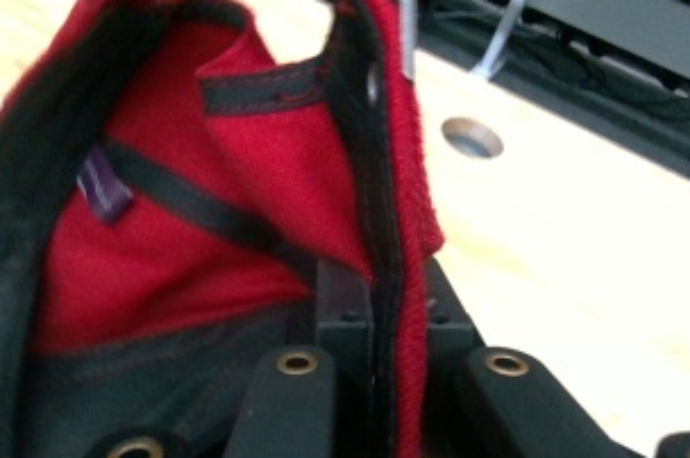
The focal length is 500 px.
Question: What is the length of the purple tag at its widest or tallest, whichever is longer? In cm, please. Reply in plain English.
Answer: Based on the photo, the length of the purple tag is estimated at 2.1 cm.

Question: What's the purple tag's width? In cm, please. Reply in plain English.
Answer: The purple tag is approximately 1.4 cm in width.

Question: If I'm looking through this camera, how far away is the purple tag? In cm, please. Reply in plain English.
Answer: The camera sees the purple tag at a depth of 17.3 cm.

